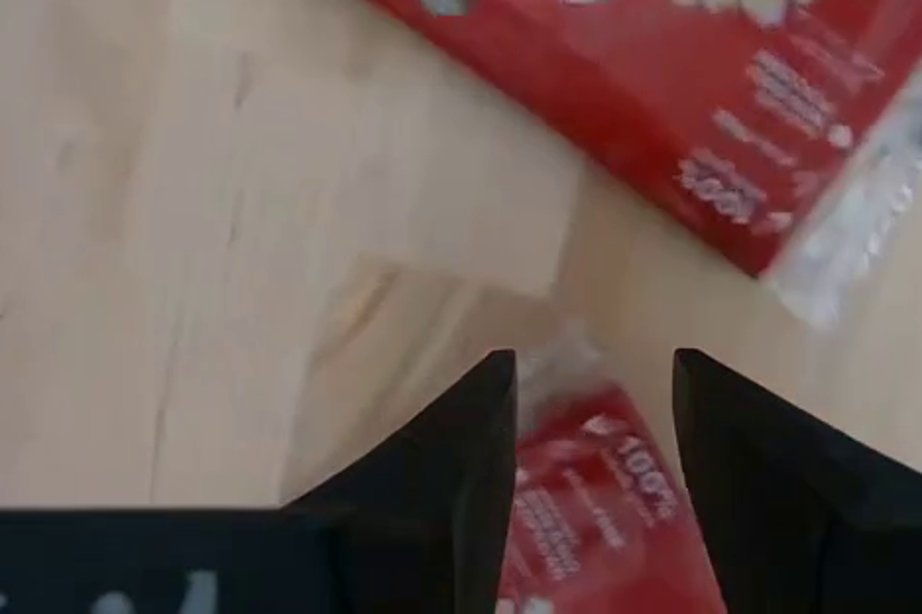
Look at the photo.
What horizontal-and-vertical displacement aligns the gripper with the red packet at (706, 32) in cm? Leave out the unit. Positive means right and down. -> +1.9, -5.5
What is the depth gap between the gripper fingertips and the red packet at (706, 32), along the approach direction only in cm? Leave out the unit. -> 2.5
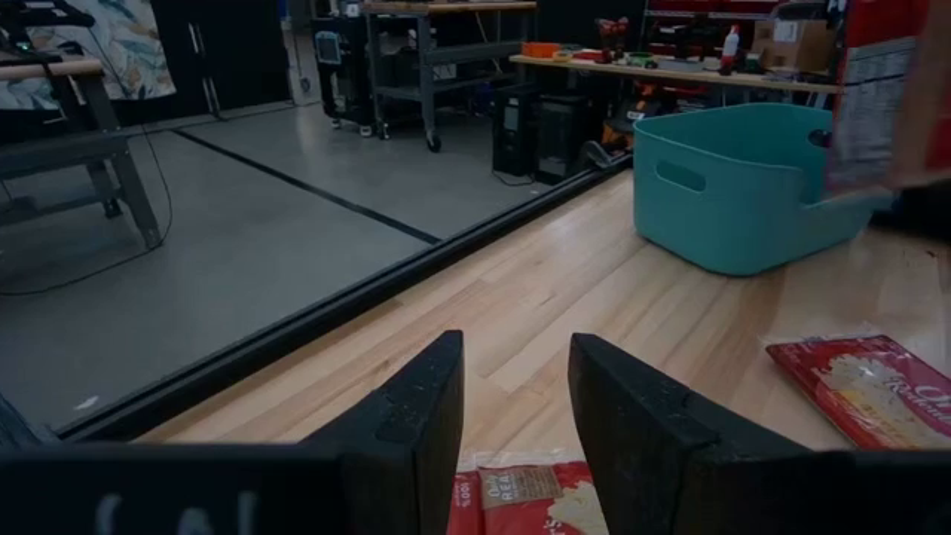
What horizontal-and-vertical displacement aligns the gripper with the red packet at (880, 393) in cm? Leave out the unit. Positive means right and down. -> +25.1, +12.5
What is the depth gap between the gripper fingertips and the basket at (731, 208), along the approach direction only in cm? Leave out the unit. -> 32.8
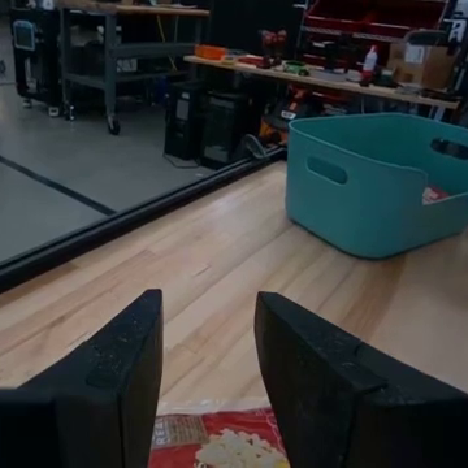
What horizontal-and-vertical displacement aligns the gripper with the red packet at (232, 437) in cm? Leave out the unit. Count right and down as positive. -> +2.3, +14.4
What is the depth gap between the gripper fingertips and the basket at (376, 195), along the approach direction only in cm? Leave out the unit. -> 32.8
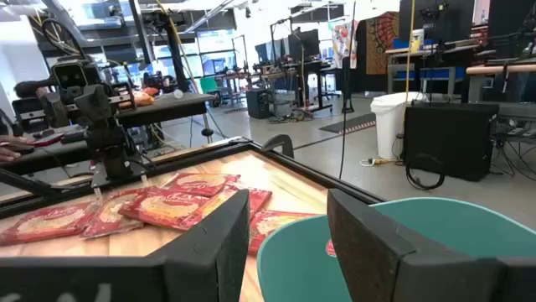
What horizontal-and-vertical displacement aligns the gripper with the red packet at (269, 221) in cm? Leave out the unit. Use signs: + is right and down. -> -0.6, +20.6
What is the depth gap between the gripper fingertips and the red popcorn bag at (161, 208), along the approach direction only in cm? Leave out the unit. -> 32.4
